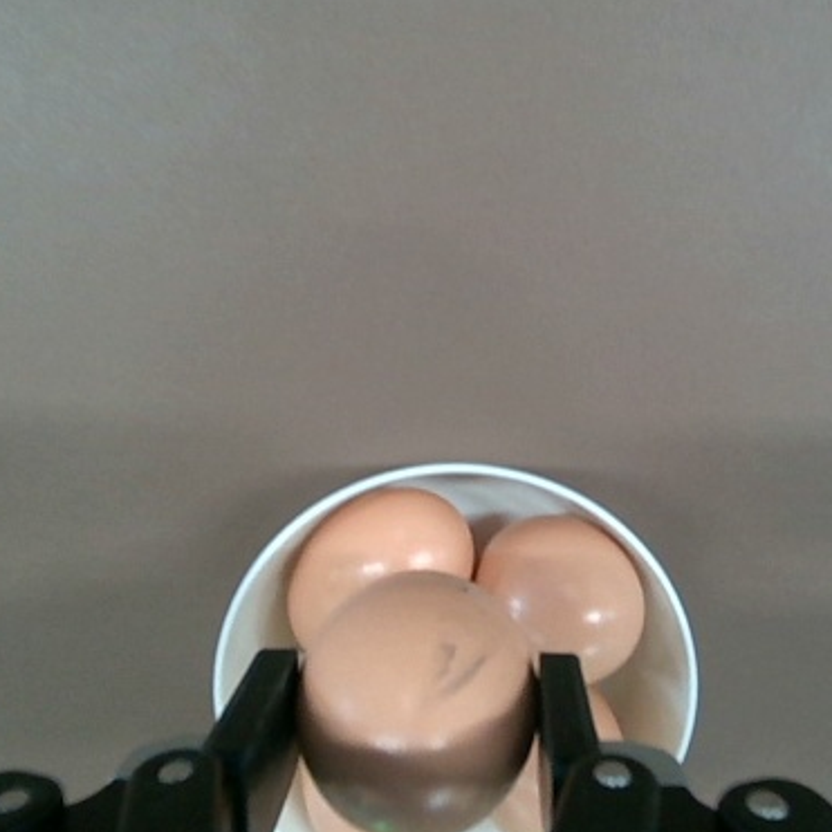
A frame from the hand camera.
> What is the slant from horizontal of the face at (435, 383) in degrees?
0
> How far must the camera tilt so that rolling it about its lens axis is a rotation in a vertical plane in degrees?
79
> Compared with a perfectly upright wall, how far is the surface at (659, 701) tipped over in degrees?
58
